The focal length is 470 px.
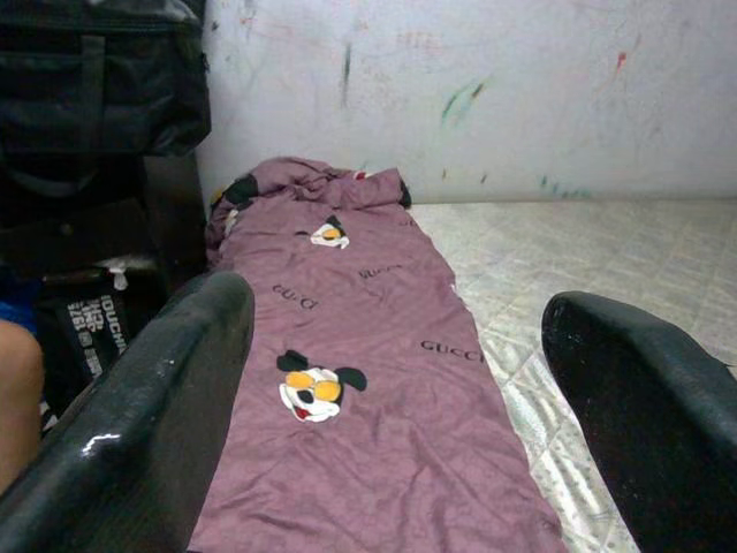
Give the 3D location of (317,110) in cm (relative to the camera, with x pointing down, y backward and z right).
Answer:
(-42.0, -119.3, -14.3)

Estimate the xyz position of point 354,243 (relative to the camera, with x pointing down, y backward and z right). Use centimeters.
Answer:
(-6.5, -99.2, -4.1)

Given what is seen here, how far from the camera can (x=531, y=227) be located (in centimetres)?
119.7

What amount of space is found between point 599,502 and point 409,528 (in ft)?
0.729

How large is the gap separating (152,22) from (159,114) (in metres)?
0.143

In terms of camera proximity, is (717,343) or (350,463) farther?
(717,343)

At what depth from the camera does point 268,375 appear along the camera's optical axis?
665 mm

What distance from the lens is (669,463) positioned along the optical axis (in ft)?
0.212

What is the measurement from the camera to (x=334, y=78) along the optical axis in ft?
3.820

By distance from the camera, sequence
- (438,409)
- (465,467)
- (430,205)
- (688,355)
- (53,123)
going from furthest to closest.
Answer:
(430,205), (53,123), (438,409), (465,467), (688,355)

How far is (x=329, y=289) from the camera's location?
33.53 inches

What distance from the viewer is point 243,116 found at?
117.6cm

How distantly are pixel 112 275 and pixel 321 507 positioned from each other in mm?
716

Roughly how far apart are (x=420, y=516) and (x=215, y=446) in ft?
1.498

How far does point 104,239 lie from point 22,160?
185mm

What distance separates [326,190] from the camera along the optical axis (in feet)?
3.865

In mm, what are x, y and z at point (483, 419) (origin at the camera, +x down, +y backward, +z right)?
(185, -595, 140)

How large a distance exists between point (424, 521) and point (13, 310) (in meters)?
0.959

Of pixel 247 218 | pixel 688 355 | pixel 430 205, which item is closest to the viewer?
pixel 688 355

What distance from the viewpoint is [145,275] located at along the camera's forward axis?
98.3 centimetres

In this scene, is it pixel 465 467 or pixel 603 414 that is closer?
pixel 603 414

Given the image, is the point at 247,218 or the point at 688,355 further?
the point at 247,218

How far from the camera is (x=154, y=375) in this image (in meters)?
0.063
